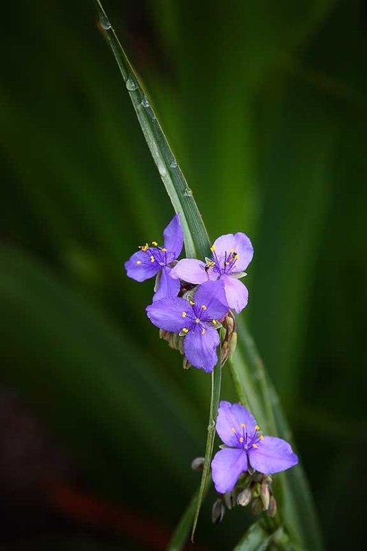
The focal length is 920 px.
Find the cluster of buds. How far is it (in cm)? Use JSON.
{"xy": [246, 496], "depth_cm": 33.0}
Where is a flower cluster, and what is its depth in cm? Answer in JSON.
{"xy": [199, 340], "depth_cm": 30.5}
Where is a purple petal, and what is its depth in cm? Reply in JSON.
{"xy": [272, 455], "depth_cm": 33.2}
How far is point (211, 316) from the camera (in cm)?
30.8
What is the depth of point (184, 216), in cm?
31.4
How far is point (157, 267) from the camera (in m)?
0.336
